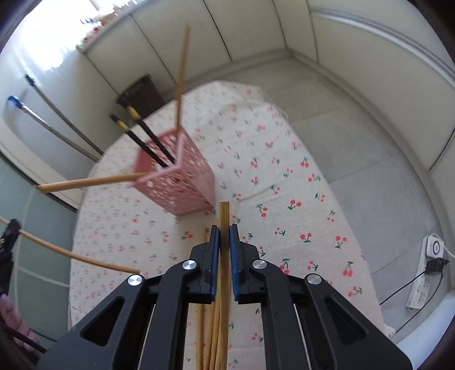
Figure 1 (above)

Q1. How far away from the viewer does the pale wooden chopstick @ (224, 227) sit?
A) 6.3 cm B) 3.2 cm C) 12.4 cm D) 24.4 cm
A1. C)

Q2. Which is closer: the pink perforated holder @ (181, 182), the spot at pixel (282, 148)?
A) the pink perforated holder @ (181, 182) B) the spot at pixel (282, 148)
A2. A)

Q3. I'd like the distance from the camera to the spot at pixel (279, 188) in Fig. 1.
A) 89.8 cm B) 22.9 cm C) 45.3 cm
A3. B)

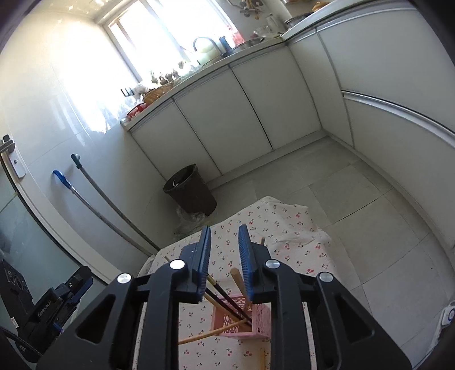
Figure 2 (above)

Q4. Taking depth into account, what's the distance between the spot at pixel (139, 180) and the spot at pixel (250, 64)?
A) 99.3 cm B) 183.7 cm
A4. A)

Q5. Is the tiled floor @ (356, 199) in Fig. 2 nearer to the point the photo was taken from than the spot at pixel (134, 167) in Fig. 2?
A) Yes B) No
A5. A)

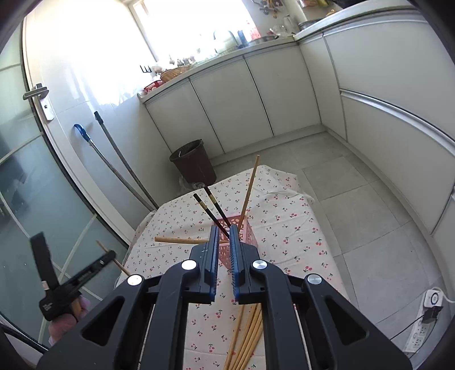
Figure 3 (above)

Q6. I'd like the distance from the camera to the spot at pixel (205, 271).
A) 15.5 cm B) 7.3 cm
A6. B)

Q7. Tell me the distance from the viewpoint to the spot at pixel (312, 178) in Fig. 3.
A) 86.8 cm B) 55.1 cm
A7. A)

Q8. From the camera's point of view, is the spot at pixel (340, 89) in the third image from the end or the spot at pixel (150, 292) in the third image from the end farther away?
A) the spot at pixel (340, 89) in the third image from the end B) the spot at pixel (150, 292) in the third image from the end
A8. A)

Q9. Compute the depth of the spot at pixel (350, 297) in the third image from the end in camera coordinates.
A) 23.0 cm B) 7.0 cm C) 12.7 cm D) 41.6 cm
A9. C)

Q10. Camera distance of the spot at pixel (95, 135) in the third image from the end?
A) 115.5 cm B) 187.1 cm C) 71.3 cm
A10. C)

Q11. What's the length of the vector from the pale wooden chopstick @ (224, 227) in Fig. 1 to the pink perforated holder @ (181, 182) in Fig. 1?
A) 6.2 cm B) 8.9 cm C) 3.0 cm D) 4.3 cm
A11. B)

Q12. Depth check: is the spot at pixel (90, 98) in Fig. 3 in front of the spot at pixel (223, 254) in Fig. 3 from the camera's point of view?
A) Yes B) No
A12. B)

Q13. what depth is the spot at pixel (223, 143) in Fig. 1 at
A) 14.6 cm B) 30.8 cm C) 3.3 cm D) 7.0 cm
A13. B)

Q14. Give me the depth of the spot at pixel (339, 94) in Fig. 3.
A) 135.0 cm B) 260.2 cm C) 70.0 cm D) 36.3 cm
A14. C)

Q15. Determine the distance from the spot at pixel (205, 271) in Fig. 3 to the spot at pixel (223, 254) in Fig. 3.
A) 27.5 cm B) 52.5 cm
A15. A)

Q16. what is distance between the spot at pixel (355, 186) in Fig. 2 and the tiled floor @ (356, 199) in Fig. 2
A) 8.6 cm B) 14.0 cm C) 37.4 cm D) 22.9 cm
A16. A)

